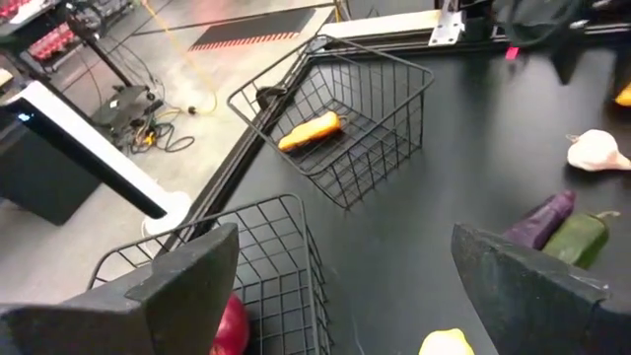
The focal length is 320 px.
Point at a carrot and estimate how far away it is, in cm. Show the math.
Pixel: (308, 130)
Edge pixels: (278, 145), (339, 118)
Span in the image = sqrt((339 - 278)**2 + (145 - 118)**2) = 67 px
Actual span ~ 11.9 cm
Distance = focal length * actual span / span in the image = 320 * 11.9 / 67 = 56.8 cm
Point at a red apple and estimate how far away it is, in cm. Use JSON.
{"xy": [232, 325], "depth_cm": 35.7}
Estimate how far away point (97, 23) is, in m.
2.737
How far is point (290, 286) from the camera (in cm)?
43.2
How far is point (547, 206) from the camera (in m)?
0.350
